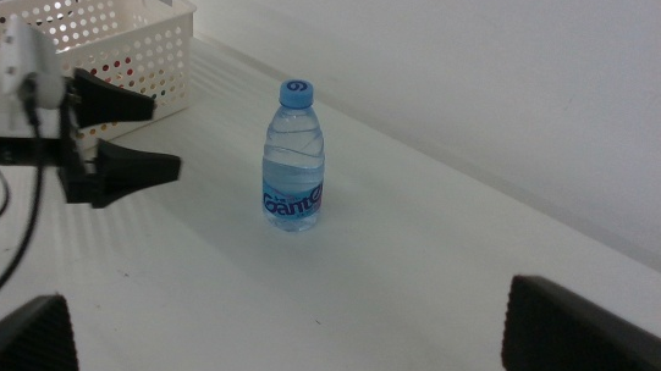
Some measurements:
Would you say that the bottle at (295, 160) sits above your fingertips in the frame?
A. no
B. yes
B.
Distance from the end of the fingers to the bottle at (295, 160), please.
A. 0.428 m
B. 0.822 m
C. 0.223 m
A.
